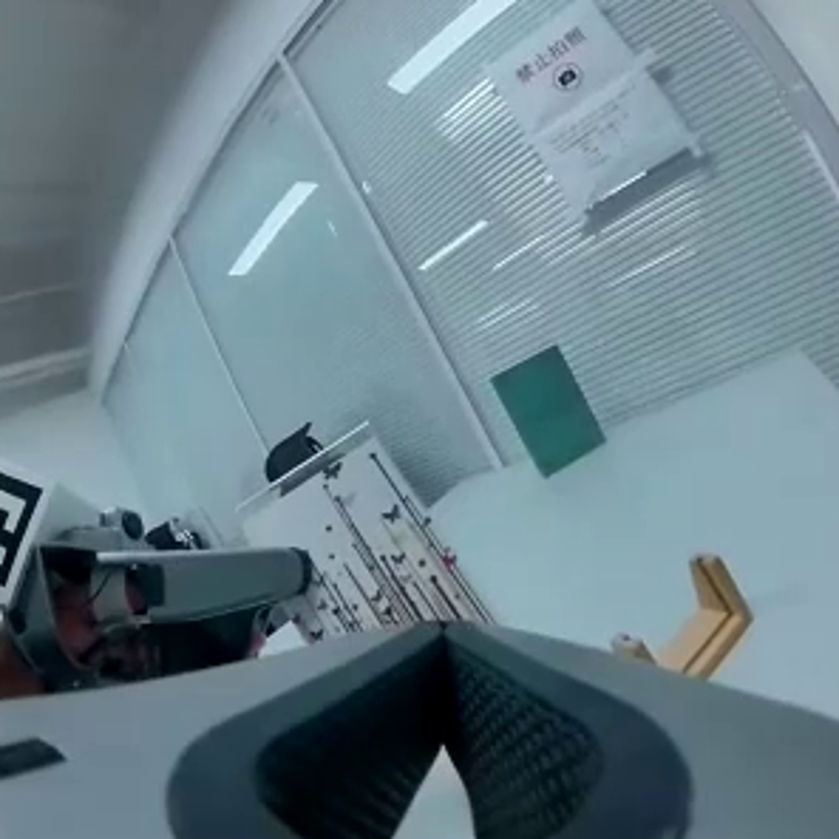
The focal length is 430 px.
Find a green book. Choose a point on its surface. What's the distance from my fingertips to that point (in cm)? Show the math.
Where the fingertips would meet: pixel (428, 619), depth: about 10.7 cm
Green book: pixel (545, 401), depth: about 94.0 cm
Forward = object depth - fingertip depth = 94.0 - 10.7 = 83.3 cm
Right of the fingertips: about 21.0 cm
Down from the fingertips: about -9.1 cm
Total distance = sqrt(forward^2 + right^2 + down^2) = sqrt(83.3^2 + 21.0^2 + (-9.1)^2) = 86.4 cm
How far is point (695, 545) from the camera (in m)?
0.412
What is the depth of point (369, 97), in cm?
113.3
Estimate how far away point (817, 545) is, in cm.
29.6
